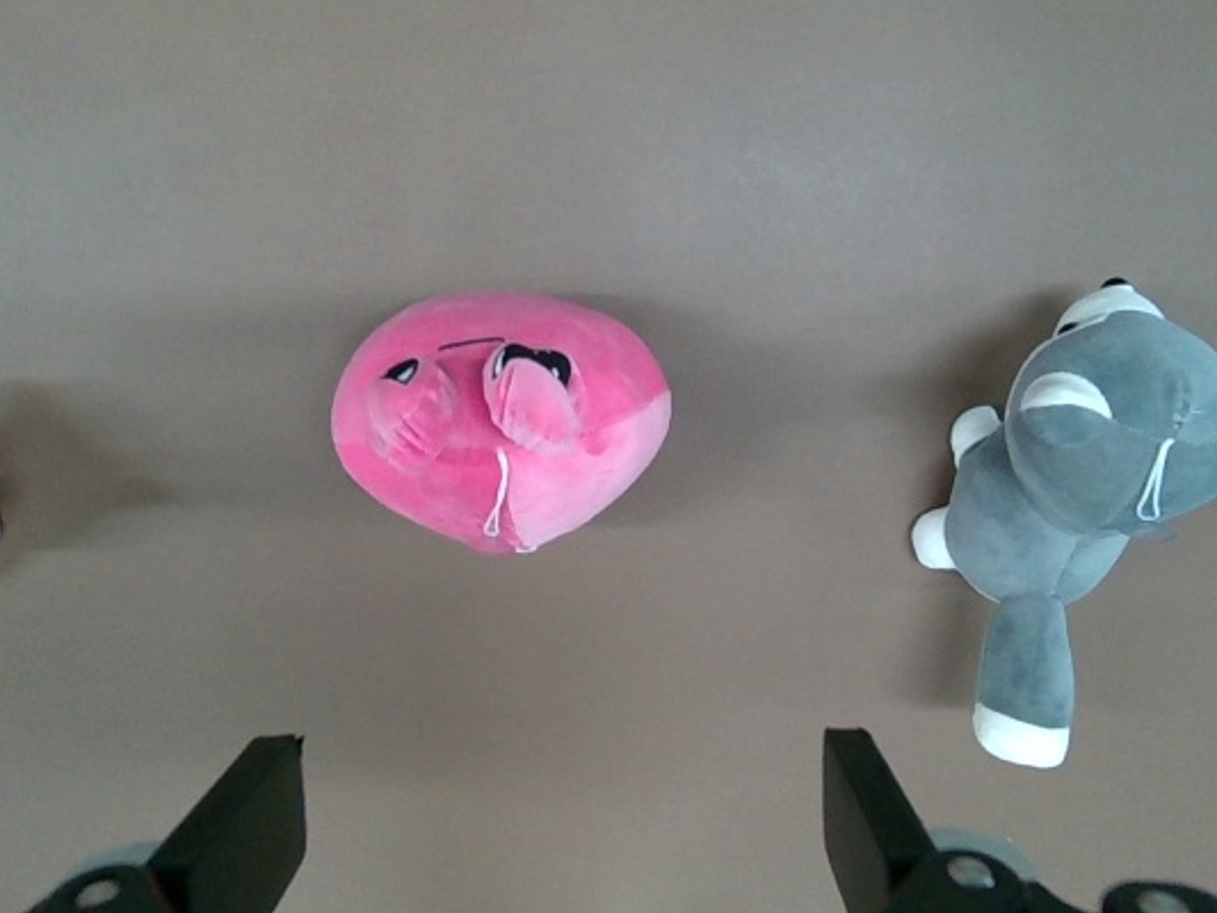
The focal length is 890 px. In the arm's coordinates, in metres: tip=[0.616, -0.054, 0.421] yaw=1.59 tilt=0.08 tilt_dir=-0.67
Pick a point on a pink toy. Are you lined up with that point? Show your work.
Pink toy: at (505, 416)
Spot straight below the gripper: (626, 434)
Error right in the image ≈ -0.052 m
Error up in the image ≈ 0.021 m
Image right, in the arm's axes = (cos(yaw), sin(yaw)) = (cos(1.59), sin(1.59)) = (-0.019, 1.000)
Image up, in the arm's axes = (-sin(yaw), cos(yaw)) = (-1.000, -0.019)
Move = error right * image right + error up * image up = -0.052 * (-0.019, 1.000) + 0.021 * (-1.000, -0.019) = (-0.020, -0.052) m
Goal = tip + move = (0.616, -0.054) + (-0.020, -0.052) = (0.596, -0.106) m
Distance to move = sqrt((-0.020)^2 + (-0.052)^2) = 0.056 m
Lined up (within 0.02 m)? 0.056 >= 0.02, so no
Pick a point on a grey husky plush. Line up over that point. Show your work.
Grey husky plush: at (1083, 494)
Spot straight below the gripper: (626, 434)
Error right in the image ≈ 0.235 m
Error up in the image ≈ -0.030 m
Image right, in the arm's axes = (cos(yaw), sin(yaw)) = (cos(1.59), sin(1.59)) = (-0.019, 1.000)
Image up, in the arm's axes = (-sin(yaw), cos(yaw)) = (-1.000, -0.019)
Move = error right * image right + error up * image up = 0.235 * (-0.019, 1.000) + (-0.030) * (-1.000, -0.019) = (0.026, 0.236) m
Goal = tip + move = (0.616, -0.054) + (0.026, 0.236) = (0.642, 0.182) m
Distance to move = sqrt(0.026^2 + 0.236^2) = 0.237 m
Already lined up (within 0.02 m)? 0.237 >= 0.02, so no
